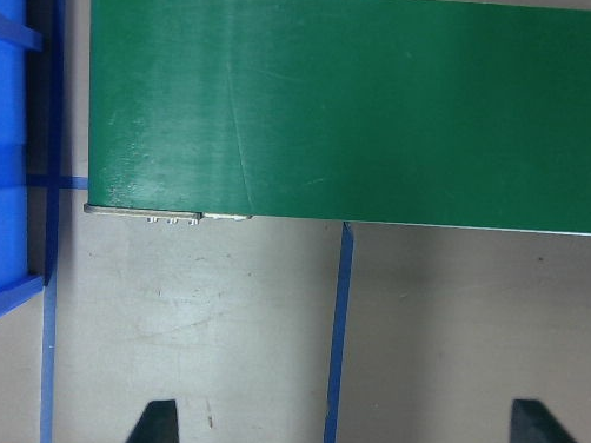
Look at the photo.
<question>How far off is point (342, 368) from whoever took this picture?
[A] 46 centimetres [B] 27 centimetres [C] 16 centimetres</question>
<answer>[A]</answer>
<question>Where along the depth axis is point (556, 291), counting from the camera?
[A] 24 centimetres [B] 45 centimetres</question>
<answer>[B]</answer>
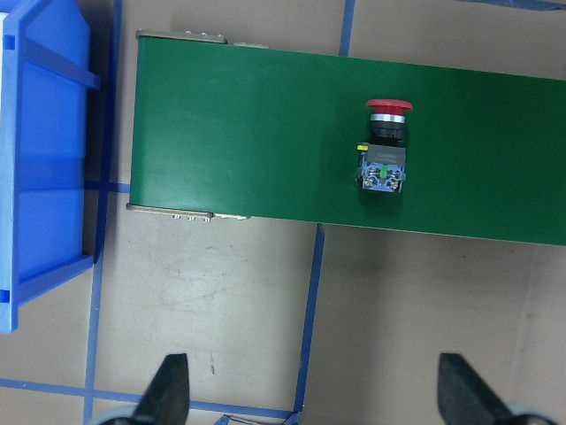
<question>How far off is point (381, 281) from whoever took this picture?
[A] 90 centimetres [B] 12 centimetres [C] 23 centimetres [D] 45 centimetres</question>
<answer>[D]</answer>
<question>Where along the depth axis is point (141, 287), counting from the camera?
[A] 332 centimetres [B] 46 centimetres [C] 88 centimetres [D] 171 centimetres</question>
<answer>[B]</answer>
